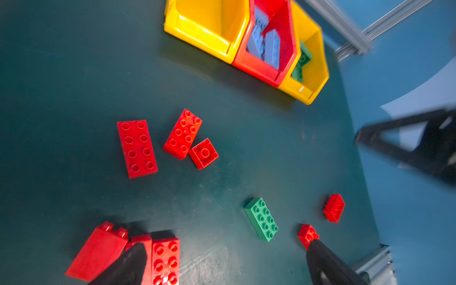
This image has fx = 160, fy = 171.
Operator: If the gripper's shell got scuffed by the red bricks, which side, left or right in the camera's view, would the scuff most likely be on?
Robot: left
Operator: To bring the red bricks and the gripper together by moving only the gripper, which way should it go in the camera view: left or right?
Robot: left
